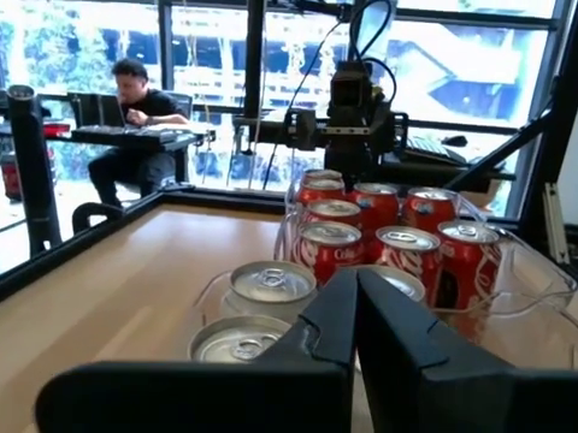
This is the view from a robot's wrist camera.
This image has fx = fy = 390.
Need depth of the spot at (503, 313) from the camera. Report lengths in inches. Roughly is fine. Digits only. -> 17
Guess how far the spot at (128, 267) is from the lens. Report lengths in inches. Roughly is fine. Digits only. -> 20
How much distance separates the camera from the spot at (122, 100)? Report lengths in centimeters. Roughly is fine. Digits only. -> 245
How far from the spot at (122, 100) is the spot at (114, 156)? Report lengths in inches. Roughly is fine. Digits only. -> 15
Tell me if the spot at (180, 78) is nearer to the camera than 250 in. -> Yes.
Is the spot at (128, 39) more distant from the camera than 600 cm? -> No.
